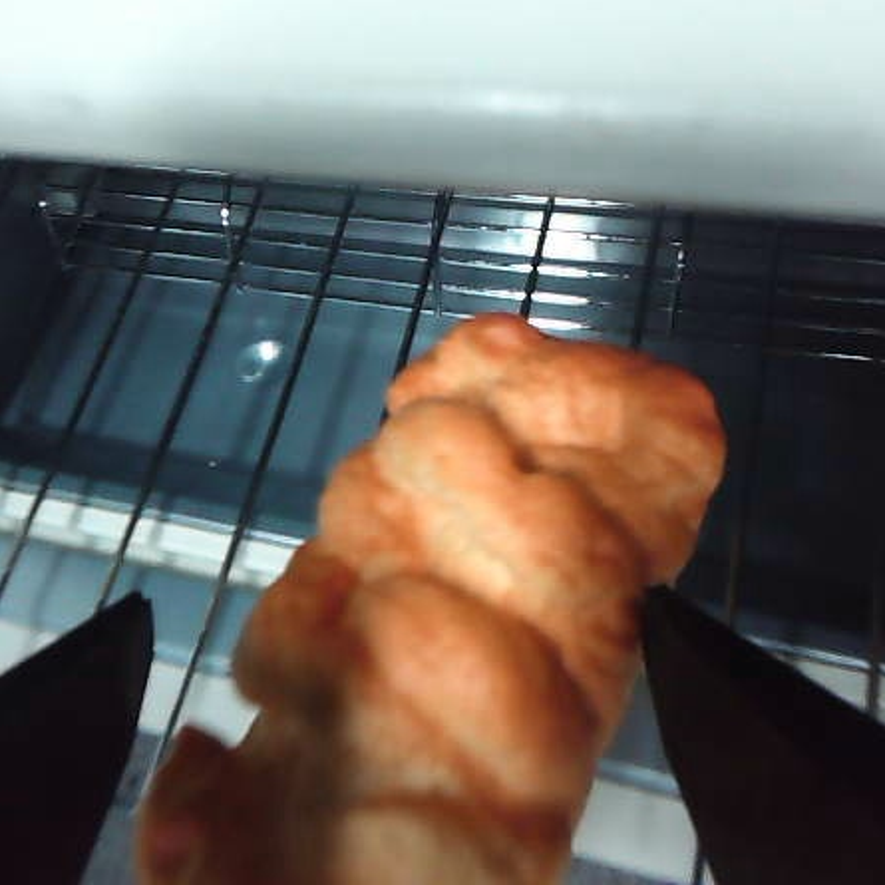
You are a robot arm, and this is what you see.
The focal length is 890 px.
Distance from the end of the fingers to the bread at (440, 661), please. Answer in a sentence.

The Euclidean distance from the gripper fingertips to the bread at (440, 661) is 0.5 inches.

